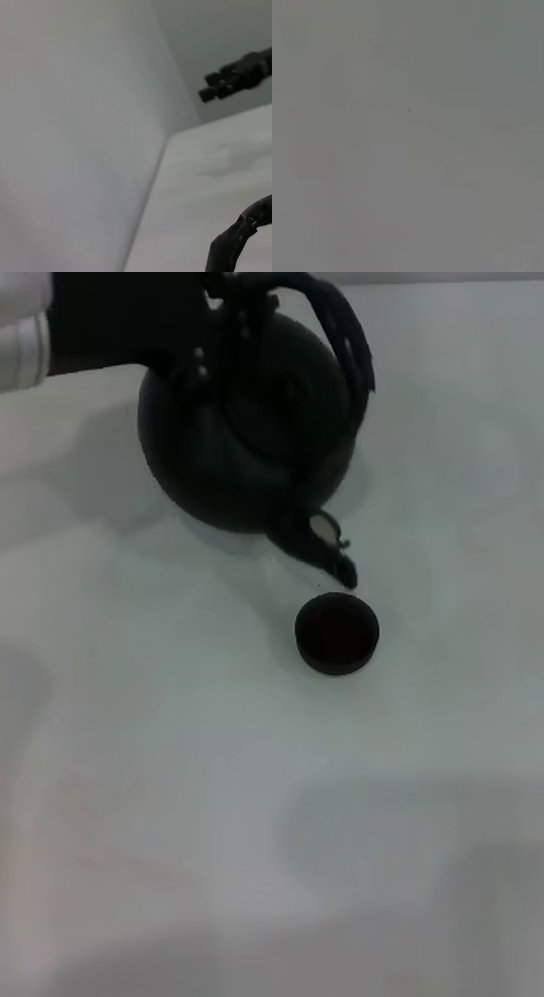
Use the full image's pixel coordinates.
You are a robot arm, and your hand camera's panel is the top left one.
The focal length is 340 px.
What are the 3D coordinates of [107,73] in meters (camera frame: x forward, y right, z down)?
(0.623, -0.052, -0.114)

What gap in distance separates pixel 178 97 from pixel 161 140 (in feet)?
0.753

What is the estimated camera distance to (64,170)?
1.476 feet

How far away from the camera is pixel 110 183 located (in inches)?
21.52

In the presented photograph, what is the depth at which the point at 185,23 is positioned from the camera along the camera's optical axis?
2.957 feet

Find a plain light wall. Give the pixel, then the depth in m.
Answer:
[40,125], 0.426 m

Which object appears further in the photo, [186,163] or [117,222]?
[186,163]

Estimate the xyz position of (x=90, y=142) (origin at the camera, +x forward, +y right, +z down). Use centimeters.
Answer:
(52.1, -6.9, 1.0)

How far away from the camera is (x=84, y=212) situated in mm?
466

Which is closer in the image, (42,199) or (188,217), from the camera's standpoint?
(42,199)

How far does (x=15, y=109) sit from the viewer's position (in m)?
0.392

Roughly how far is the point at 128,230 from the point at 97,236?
0.296 feet

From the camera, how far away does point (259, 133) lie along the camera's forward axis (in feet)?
2.125

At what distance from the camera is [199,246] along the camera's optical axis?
0.464 meters

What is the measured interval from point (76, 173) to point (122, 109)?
0.209m

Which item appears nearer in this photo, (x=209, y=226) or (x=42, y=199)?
(x=42, y=199)

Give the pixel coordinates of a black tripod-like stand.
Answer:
(246, 73)

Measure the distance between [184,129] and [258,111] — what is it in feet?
0.797

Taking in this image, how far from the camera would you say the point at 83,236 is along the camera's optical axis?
1.483 ft
